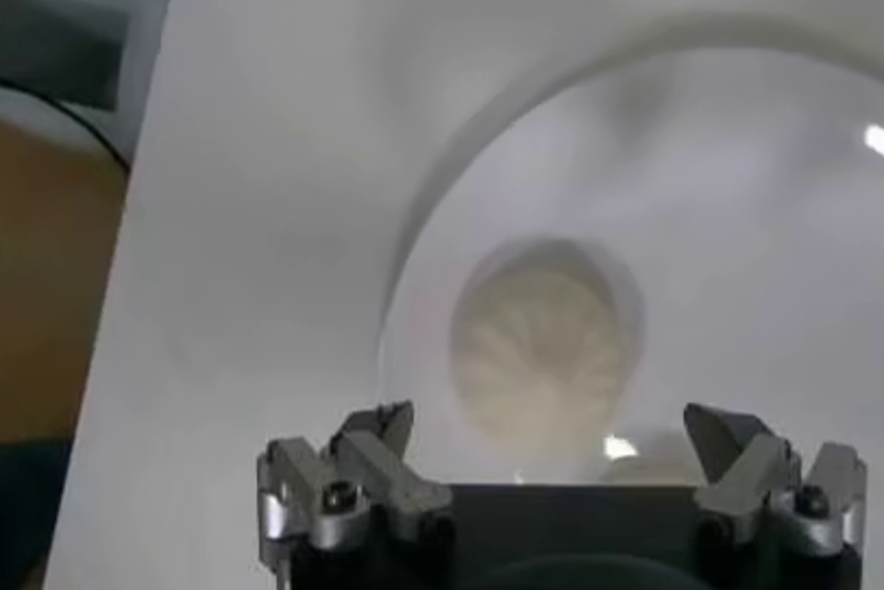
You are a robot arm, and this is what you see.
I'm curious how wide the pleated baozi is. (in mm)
Looks like 82 mm.

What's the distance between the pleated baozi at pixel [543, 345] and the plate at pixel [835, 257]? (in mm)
Roughly 142 mm.

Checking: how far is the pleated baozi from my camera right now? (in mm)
The depth is 336 mm.

